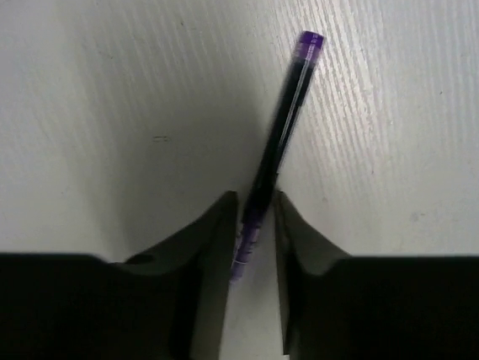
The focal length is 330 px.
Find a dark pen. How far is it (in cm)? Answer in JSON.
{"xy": [309, 43], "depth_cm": 13.3}
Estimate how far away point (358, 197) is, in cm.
15.1
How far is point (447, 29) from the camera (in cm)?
13.4
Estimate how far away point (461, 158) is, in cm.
14.7
